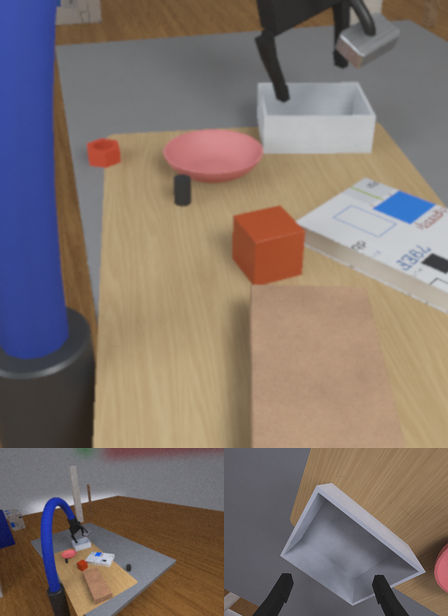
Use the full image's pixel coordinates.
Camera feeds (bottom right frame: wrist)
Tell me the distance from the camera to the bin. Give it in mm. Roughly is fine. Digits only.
174
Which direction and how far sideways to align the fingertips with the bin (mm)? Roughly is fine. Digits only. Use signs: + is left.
-23
